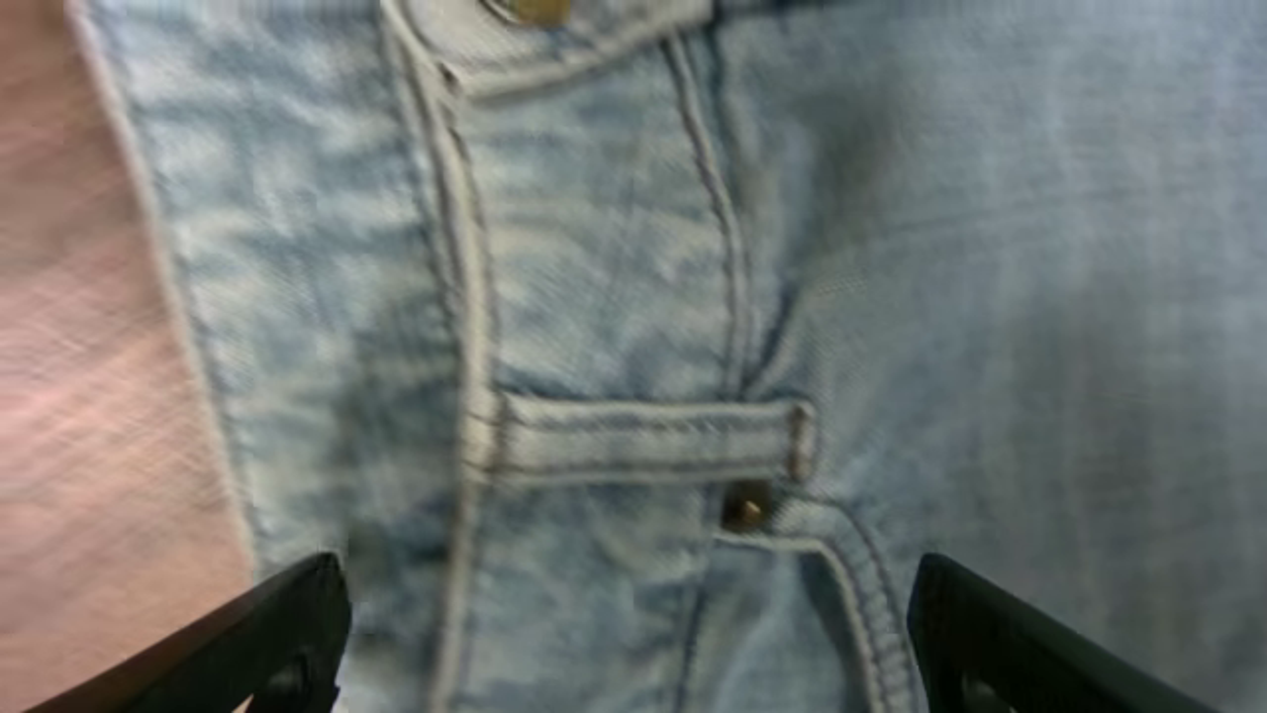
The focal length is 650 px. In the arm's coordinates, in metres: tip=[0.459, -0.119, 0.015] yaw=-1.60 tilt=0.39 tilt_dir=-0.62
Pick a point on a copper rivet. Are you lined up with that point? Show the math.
Copper rivet: pixel (747, 508)
Where the gripper would land: (603, 531)
Gap right in the image ≈ 0.028 m
Gap up in the image ≈ 0.002 m
Image right, in the arm's axes = (cos(yaw), sin(yaw)) = (cos(-1.60), sin(-1.60)) = (-0.029, -1.000)
Image up, in the arm's axes = (-sin(yaw), cos(yaw)) = (1.000, -0.029)
Move = gap right · image right + gap up · image up = 0.028 · (-0.029, -1.000) + 0.002 · (1.000, -0.029) = (0.001, -0.028) m
New position = tip + move = (0.459, -0.119) + (0.001, -0.028) = (0.460, -0.147) m
Length of the move = √(0.001² + (-0.028)²) = 0.028 m
Lined up (within 0.02 m)? 0.028 ≥ 0.02, so no
